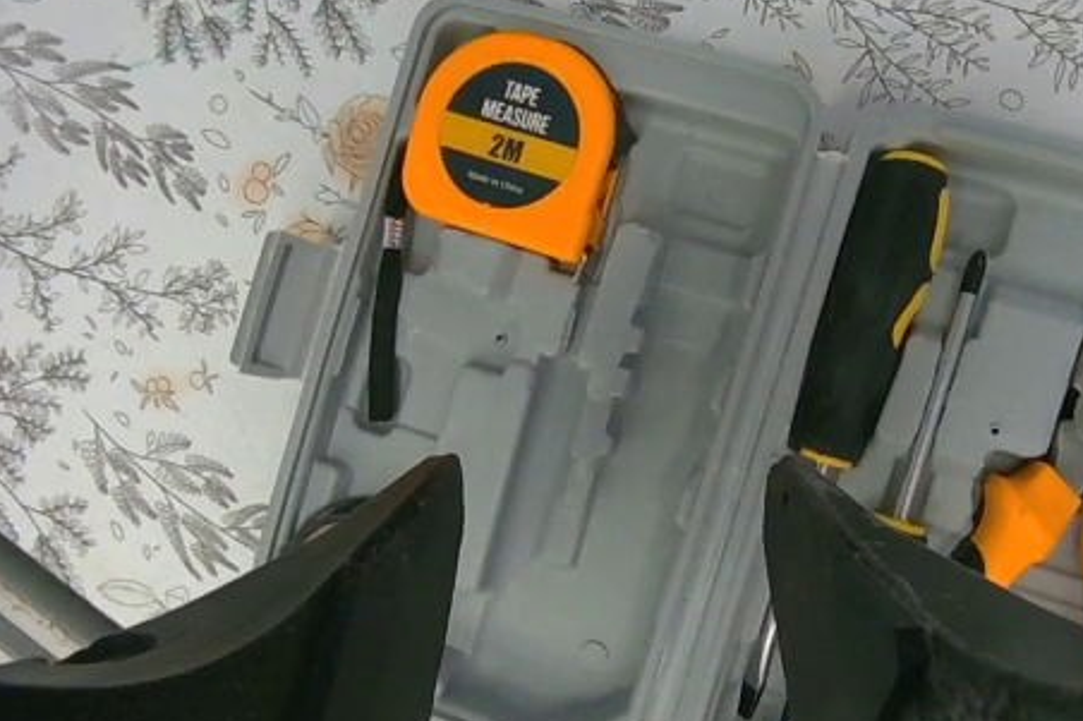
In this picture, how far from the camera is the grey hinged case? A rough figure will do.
10 in or so.
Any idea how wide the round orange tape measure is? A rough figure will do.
2 in or so.
